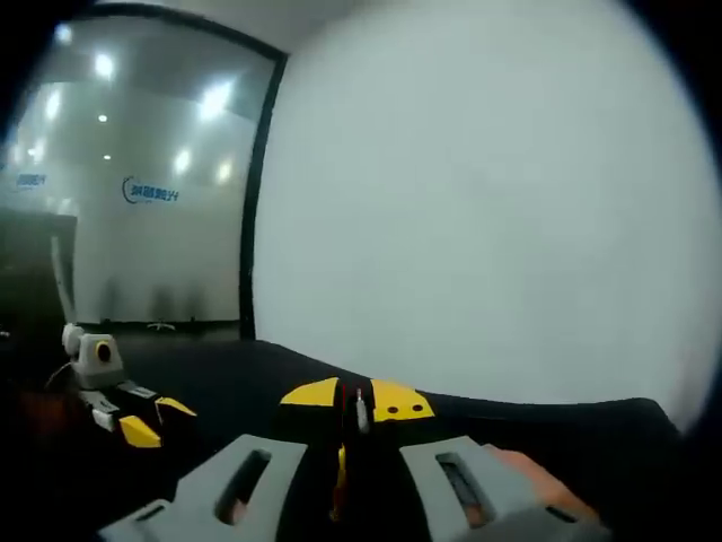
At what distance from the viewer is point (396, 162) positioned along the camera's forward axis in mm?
505

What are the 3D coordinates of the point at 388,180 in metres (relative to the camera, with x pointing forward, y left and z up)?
(0.518, -0.068, 0.206)

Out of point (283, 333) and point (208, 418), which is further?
point (283, 333)

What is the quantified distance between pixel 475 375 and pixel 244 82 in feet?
4.682

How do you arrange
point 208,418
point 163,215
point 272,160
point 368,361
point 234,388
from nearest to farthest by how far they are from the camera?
point 208,418
point 234,388
point 368,361
point 163,215
point 272,160

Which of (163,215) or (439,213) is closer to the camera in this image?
(439,213)

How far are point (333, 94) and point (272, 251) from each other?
0.594 metres

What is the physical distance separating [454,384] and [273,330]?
0.613 meters

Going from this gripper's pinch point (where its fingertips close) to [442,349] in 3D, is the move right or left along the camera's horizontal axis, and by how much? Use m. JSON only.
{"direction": "right", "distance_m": 0.152}

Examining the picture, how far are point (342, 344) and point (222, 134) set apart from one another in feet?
3.099

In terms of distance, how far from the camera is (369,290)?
540mm

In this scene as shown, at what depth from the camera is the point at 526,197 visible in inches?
13.24

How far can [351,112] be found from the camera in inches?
23.56

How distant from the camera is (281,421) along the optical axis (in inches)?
2.54

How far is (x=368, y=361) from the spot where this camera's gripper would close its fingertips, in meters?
0.438

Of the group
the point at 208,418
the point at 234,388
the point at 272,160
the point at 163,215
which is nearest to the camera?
the point at 208,418

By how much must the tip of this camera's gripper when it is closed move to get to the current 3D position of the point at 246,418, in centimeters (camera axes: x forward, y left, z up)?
(16.7, 18.9, -18.0)

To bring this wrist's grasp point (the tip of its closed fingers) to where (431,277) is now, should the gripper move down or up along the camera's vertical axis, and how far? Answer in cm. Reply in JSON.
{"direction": "up", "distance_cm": 4.1}

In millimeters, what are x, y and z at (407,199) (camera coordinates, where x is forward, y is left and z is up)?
(487, -104, 151)

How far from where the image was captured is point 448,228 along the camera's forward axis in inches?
17.02

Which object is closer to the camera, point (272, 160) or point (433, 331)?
point (433, 331)

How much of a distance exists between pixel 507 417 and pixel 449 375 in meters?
0.152

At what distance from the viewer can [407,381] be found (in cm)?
46.9

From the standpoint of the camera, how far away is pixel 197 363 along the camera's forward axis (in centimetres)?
48.5

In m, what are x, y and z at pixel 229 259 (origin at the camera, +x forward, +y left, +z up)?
(0.835, 0.504, 0.042)

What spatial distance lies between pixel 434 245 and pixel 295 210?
466 millimetres

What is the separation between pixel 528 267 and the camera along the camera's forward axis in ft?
1.102
